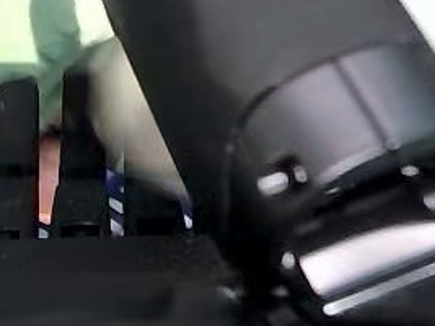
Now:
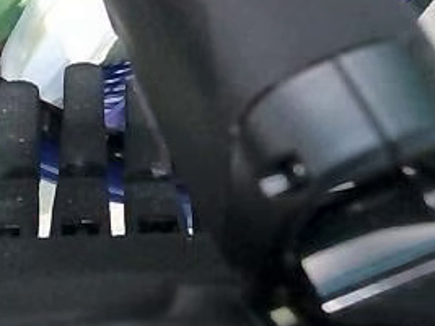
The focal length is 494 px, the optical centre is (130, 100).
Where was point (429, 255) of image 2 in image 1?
on the gripper
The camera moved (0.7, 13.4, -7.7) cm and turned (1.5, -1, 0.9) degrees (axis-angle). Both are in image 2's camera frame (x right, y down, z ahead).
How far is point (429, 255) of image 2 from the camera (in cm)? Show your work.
Match in image 1: it moves with the camera, so can't triangulate
Depth ≈ 5.5 cm
